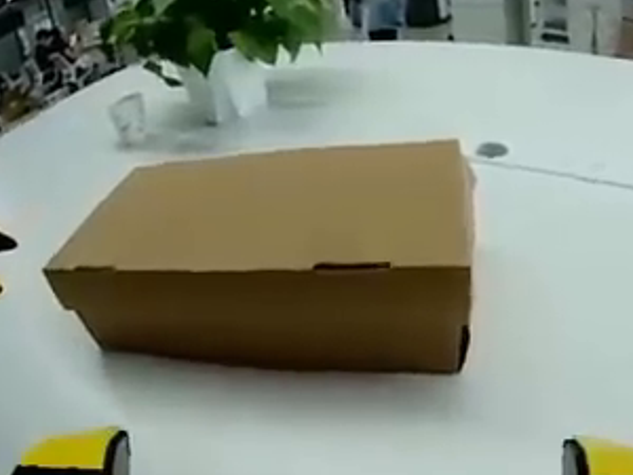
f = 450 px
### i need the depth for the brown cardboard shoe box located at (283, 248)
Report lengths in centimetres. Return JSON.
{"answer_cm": 25.1}

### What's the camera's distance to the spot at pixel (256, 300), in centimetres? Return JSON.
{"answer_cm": 25.5}

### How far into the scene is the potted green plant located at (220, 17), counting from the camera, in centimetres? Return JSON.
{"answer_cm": 59.6}

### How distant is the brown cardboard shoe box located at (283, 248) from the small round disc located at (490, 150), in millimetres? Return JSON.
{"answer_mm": 348}

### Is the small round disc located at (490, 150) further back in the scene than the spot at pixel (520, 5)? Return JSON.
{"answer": false}

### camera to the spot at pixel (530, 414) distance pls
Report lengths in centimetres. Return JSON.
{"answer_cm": 22.5}

